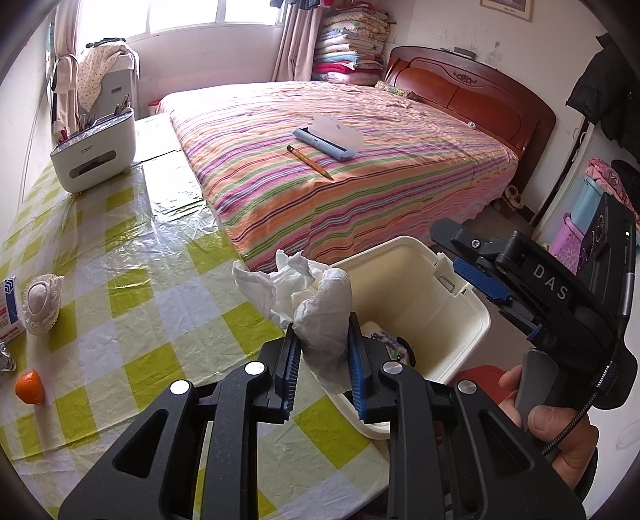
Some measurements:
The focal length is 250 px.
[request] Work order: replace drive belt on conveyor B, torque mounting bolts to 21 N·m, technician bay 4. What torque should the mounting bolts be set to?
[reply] The mounting bolts should be set to 21 N·m.
[request] What is the distance between the camera and the crumpled white tissue at (x=316, y=296)?
[reply] 101 mm.
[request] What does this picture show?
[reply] A black hand-held gripper holds crumpled white tissue near a cream bin, beside a table with a checked cover and a bed with a striped spread.
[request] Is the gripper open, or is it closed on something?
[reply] It's closed on some crumpled white material.
[request] Distance of the spot at pixel (x=283, y=170) from the lens?
[reply] 396 mm.
[request] How far does the camera sit from the cream bin at (x=460, y=316)?
[reply] 284 mm.
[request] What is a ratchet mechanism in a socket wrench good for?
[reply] It lets you keep turning a fastener one way without lifting the wrench off and repositioning it.
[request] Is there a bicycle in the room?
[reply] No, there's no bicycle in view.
[request] Work out how far the spot at pixel (x=243, y=57) is from the camera's viewpoint.
[reply] 1871 mm.
